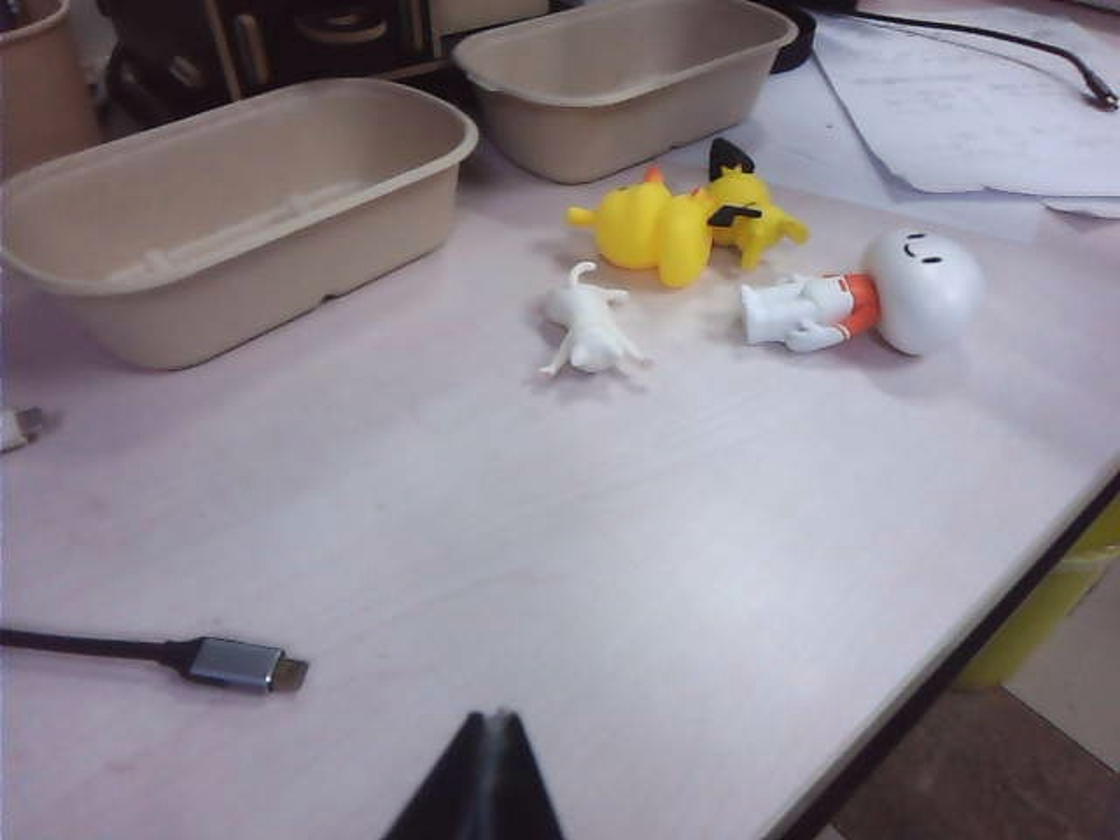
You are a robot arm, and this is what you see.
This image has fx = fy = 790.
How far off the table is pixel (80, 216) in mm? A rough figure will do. 29 mm
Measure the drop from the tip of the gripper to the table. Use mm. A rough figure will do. 99 mm
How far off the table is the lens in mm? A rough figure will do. 192 mm
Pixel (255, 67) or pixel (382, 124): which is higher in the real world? Pixel (255, 67)
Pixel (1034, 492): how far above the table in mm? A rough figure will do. 0 mm
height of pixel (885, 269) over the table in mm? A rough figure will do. 29 mm
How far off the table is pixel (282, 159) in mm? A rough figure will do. 24 mm
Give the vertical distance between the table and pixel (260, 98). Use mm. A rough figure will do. 49 mm
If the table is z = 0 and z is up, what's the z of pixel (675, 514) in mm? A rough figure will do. 0 mm
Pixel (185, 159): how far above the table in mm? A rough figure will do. 36 mm
